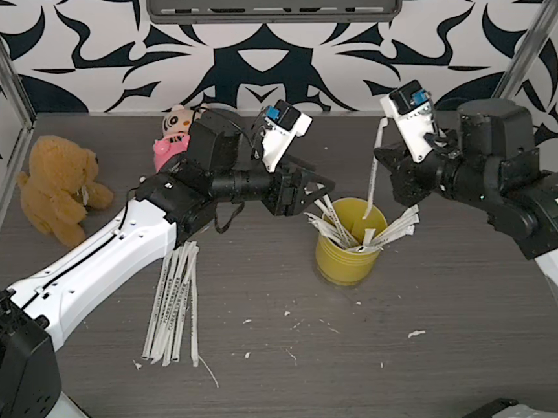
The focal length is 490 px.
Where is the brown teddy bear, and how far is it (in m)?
(59, 186), 0.885 m
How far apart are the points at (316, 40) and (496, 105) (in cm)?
66.1
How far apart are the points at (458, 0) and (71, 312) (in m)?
0.98
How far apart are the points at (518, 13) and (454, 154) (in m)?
0.67
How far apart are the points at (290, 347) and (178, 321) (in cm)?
20.6
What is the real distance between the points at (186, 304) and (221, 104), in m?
0.53
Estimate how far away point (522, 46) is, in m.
1.11
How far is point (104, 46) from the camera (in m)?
1.12
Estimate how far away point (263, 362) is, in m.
0.86
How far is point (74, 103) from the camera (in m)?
1.24
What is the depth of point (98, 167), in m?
0.94
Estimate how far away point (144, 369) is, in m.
0.85
